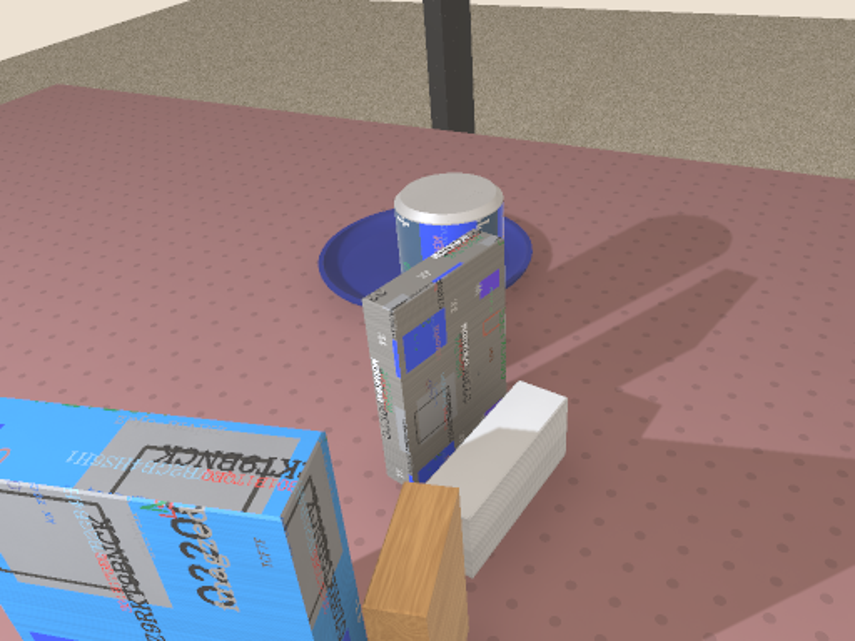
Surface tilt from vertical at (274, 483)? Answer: 90°
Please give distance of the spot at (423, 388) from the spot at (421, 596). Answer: 6 inches
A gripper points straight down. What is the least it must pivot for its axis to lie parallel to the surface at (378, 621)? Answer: 0°
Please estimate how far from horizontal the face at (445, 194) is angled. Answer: 0°
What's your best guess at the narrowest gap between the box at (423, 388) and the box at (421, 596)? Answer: 3 inches
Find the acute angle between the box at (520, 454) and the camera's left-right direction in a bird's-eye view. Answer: 55°
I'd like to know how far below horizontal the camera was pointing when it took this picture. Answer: 34°
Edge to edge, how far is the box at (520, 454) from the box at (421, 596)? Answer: 1 inch
